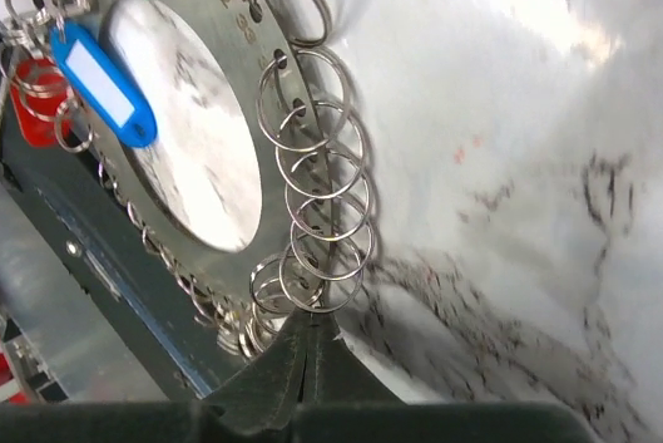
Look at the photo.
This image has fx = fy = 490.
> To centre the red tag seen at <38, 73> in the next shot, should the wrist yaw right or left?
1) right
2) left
2
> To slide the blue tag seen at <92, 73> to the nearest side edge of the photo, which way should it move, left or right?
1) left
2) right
1
